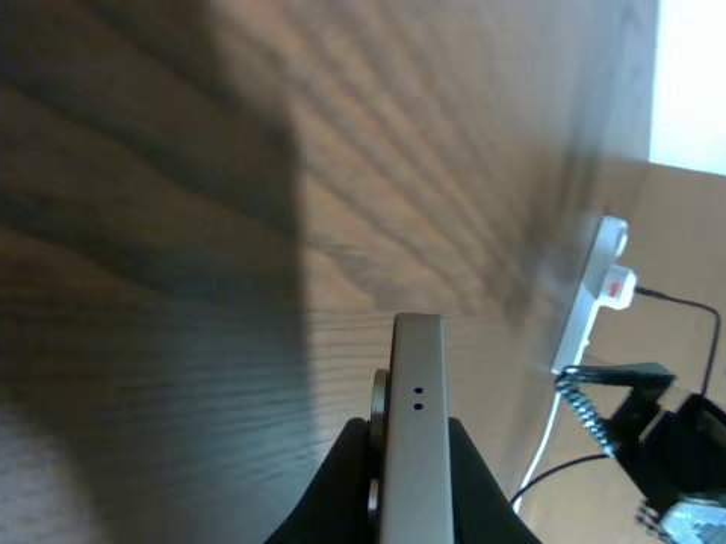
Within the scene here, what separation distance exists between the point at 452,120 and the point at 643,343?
0.920m

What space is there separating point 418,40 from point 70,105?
0.097 m

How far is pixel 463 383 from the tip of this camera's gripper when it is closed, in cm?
19.7

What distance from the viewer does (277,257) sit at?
4.66 inches

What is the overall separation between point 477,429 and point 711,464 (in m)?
0.146

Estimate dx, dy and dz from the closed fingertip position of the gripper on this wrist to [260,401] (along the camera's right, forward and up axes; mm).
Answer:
(-34, 35, 0)

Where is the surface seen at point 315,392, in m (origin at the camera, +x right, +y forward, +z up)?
(-0.014, 0.151, -0.037)

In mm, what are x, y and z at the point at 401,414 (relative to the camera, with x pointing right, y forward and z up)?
(6, 69, -20)

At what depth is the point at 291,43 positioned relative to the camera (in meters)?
0.102

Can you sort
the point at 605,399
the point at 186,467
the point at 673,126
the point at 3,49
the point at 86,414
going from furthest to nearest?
1. the point at 673,126
2. the point at 605,399
3. the point at 186,467
4. the point at 86,414
5. the point at 3,49

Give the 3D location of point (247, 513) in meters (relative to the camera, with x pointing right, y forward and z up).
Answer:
(-0.032, 0.140, -0.068)

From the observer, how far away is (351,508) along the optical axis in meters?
0.064

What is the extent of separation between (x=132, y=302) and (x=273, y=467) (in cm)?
7.5

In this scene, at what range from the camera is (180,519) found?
0.118m

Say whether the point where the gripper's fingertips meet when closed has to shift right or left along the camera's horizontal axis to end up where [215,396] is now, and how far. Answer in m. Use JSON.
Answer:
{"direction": "left", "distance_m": 0.041}

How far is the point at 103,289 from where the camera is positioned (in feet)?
0.280

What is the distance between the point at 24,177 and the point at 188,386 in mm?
53

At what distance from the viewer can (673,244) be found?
35.47 inches

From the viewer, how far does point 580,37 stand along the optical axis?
0.895 ft

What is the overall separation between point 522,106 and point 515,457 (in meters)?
0.453

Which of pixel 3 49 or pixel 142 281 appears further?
pixel 142 281

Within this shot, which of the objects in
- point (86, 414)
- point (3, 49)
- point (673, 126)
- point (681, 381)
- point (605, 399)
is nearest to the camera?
point (3, 49)

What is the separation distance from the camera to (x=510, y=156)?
0.769 feet

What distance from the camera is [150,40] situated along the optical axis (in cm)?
7.9

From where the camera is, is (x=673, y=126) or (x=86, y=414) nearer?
(x=86, y=414)

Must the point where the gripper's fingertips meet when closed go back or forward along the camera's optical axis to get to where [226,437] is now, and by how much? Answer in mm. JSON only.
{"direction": "forward", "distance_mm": 28}

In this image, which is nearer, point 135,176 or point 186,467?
point 135,176
